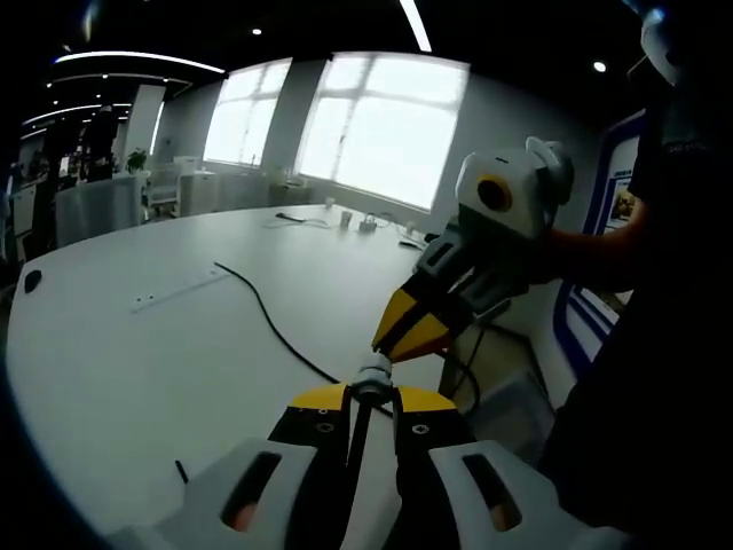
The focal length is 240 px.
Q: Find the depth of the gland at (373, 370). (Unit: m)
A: 0.121 m
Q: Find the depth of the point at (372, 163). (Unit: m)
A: 2.411 m
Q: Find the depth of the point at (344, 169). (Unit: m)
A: 2.547 m
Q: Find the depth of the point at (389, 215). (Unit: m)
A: 2.398 m
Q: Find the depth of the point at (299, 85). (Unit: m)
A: 2.379 m
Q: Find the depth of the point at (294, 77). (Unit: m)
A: 2.369 m
